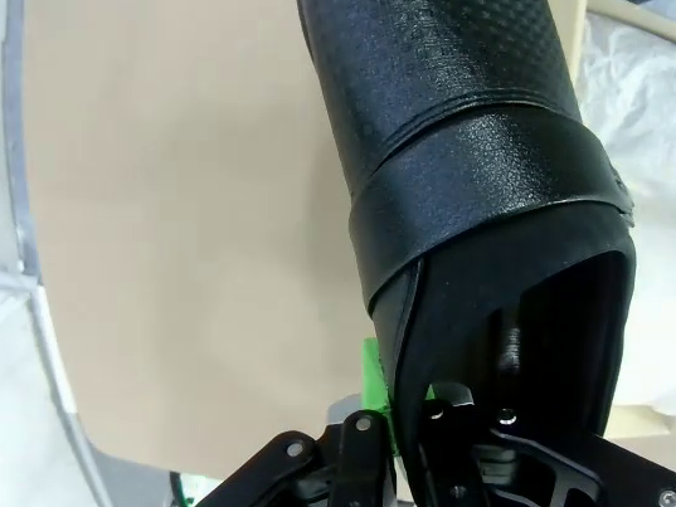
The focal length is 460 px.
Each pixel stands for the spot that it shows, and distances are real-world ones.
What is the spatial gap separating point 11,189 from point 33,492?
1.21 meters

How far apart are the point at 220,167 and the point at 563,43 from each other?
0.28 m

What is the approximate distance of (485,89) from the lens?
0.319ft

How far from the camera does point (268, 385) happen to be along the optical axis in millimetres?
471

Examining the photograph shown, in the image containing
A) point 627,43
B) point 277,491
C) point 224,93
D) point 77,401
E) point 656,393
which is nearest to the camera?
point 277,491

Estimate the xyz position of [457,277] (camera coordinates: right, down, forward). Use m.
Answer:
(0.024, 0.005, 0.092)

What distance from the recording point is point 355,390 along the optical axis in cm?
46.7

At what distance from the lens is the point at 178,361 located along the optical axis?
0.47m

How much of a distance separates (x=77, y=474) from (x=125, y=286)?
1881 millimetres

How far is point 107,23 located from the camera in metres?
0.32

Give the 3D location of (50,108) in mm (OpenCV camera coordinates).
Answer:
(-269, -136, 356)

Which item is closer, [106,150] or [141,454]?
[106,150]

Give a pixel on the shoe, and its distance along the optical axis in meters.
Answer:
[457,128], 0.096 meters

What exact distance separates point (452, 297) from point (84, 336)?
49.1cm

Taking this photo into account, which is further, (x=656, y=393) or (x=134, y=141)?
(x=656, y=393)

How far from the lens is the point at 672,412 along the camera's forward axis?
469mm

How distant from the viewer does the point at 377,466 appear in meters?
0.09

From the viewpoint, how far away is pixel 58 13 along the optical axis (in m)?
0.32
